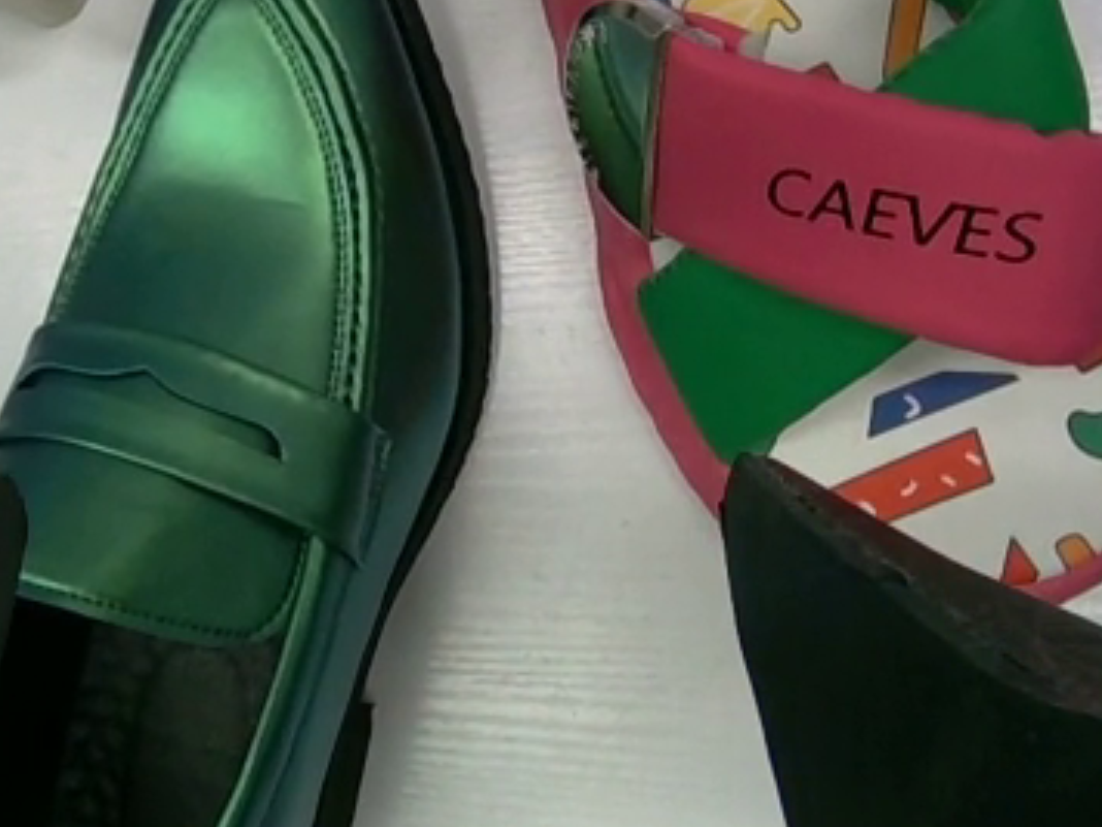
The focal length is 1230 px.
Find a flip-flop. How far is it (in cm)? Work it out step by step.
Position in the image: (862, 212)
Edge pixels: (587, 156), (1067, 34)
Apparent size = √((1067 − 587)² + (156 − 34)²) = 495 px
Real size ≈ 9.2 cm
Depth = focal length × real size / apparent size = 1230 × 9.2 / 495 = 22.9 cm
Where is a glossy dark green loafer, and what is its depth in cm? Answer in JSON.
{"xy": [236, 422], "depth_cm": 27.2}
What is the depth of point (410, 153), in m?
0.296
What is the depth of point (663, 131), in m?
0.238
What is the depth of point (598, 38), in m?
0.244
